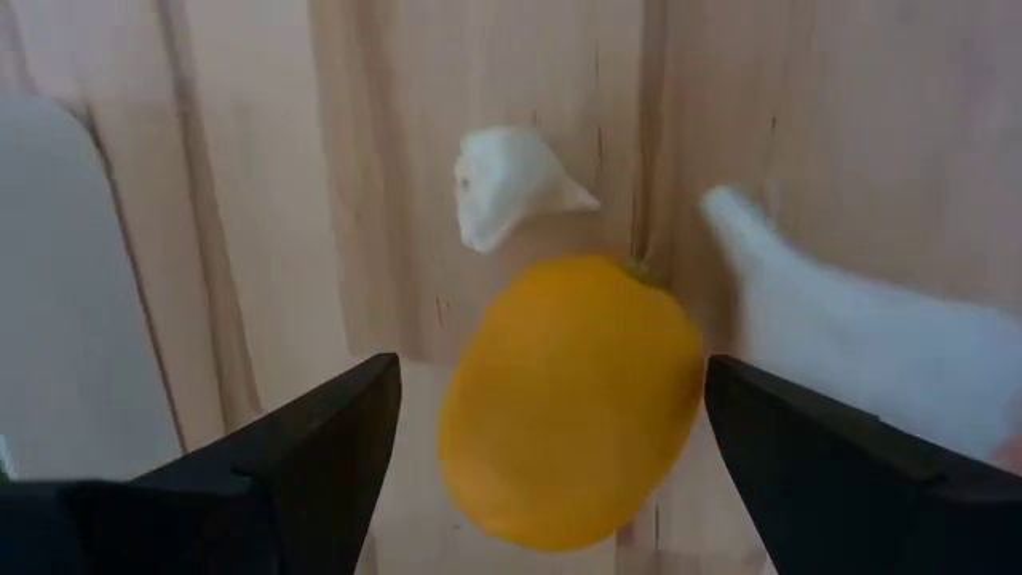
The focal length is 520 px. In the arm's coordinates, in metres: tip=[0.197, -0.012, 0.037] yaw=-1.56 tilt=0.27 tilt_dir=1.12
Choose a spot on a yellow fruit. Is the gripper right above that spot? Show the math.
Yellow fruit: at (572, 398)
Where the gripper would land: (562, 382)
Error right in the image ≈ 0.003 m
Error up in the image ≈ -0.003 m
Image right, in the arm's axes = (cos(yaw), sin(yaw)) = (cos(-1.56), sin(-1.56)) = (0.011, -1.000)
Image up, in the arm's axes = (-sin(yaw), cos(yaw)) = (1.000, 0.011)
Move = error right × image right + error up × image up = 0.003 × (0.011, -1.000) + (-0.003) × (1.000, 0.011) = (-0.003, -0.003) m
New position = tip + move = (0.197, -0.012) + (-0.003, -0.003) = (0.194, -0.015) m
Distance to move = √((-0.003)² + (-0.003)²) = 0.004 m
Lined up (within 0.02 m)? 0.004 < 0.02, so yes
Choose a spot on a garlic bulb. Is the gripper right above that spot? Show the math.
Garlic bulb: at (516, 184)
Where the gripper would land: (562, 382)
Error right in the image ≈ -0.015 m
Error up in the image ≈ 0.041 m
Image right, in the arm's axes = (cos(yaw), sin(yaw)) = (cos(-1.56), sin(-1.56)) = (0.011, -1.000)
Image up, in the arm's axes = (-sin(yaw), cos(yaw)) = (1.000, 0.011)
Move = error right × image right + error up × image up = -0.015 × (0.011, -1.000) + 0.041 × (1.000, 0.011) = (0.041, 0.015) m
New position = tip + move = (0.197, -0.012) + (0.041, 0.015) = (0.238, 0.003) m
Distance to move = √(0.041² + 0.015²) = 0.044 m
Lined up (within 0.02 m)? 0.044 ≥ 0.02, so no
